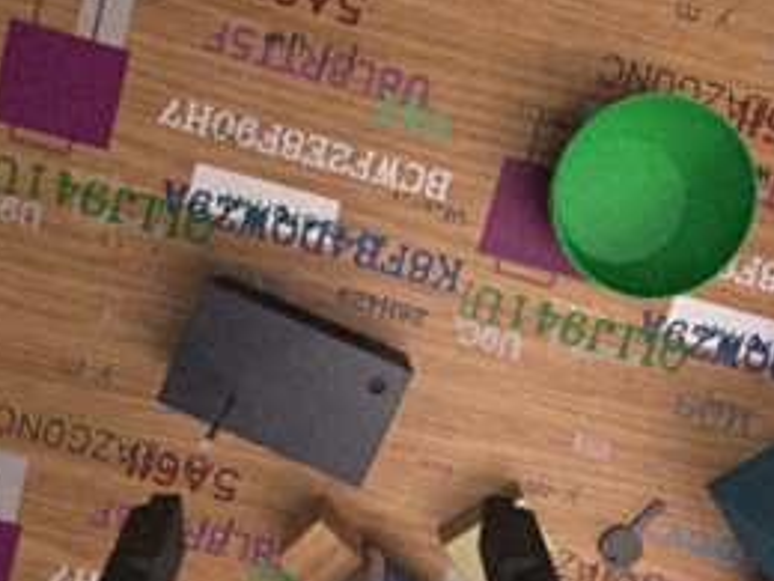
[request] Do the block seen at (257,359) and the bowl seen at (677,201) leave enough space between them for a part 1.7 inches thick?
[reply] Yes
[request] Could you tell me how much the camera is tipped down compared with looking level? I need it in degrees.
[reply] 82
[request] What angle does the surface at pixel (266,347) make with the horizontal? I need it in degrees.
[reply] 0
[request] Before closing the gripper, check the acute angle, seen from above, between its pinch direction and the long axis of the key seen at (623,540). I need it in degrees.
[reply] 49
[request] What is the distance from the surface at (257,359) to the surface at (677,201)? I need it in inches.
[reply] 9.1
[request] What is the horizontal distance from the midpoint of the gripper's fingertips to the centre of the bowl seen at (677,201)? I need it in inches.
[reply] 6.4
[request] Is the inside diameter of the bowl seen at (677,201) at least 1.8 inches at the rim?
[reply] Yes
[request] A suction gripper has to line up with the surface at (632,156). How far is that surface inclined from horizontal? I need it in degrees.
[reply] 0
